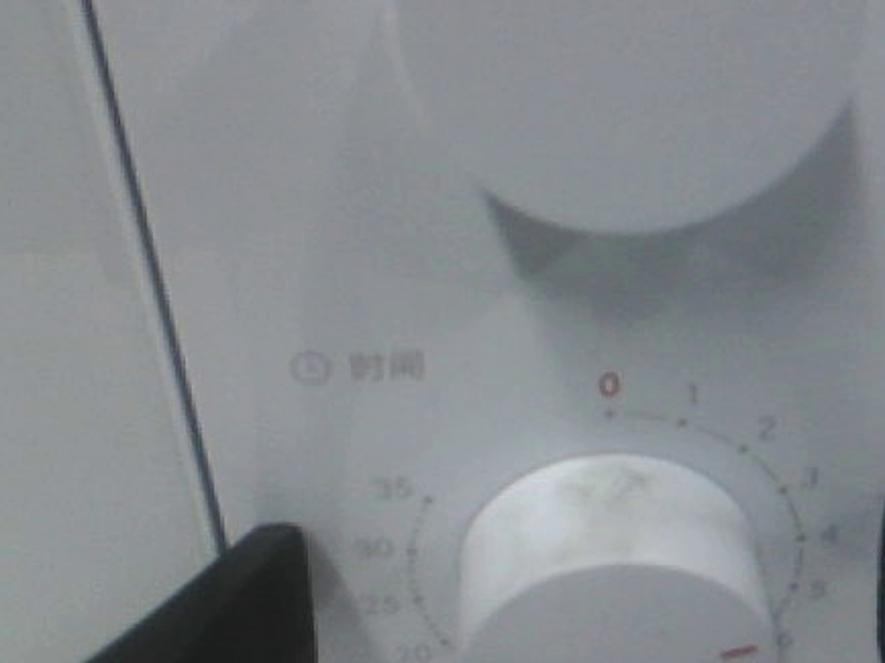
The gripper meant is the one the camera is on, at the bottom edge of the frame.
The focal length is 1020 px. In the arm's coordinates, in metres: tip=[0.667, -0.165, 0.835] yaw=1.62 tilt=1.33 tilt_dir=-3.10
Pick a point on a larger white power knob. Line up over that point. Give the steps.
Larger white power knob: at (633, 27)
Spot straight below the gripper: (624, 660)
Error right in the image ≈ -0.007 m
Error up in the image ≈ 0.001 m
Image right, in the arm's axes = (cos(yaw), sin(yaw)) = (cos(1.62), sin(1.62)) = (-0.049, 0.999)
Image up, in the arm's axes = (-sin(yaw), cos(yaw)) = (-0.999, -0.049)
Move = error right * image right + error up * image up = -0.007 * (-0.049, 0.999) + 0.001 * (-0.999, -0.049) = (-0.001, -0.007) m
Target = tip + move = (0.667, -0.165) + (-0.001, -0.007) = (0.666, -0.172) m
Distance to move = sqrt((-0.001)^2 + (-0.007)^2) = 0.007 m
Already lined up (within 0.02 m)? 0.007 < 0.02, so yes
